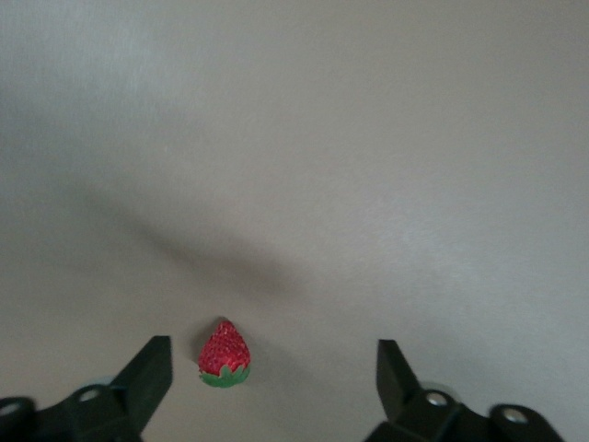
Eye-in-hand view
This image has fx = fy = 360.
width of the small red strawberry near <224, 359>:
3.1 cm.
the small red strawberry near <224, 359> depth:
20.0 cm.
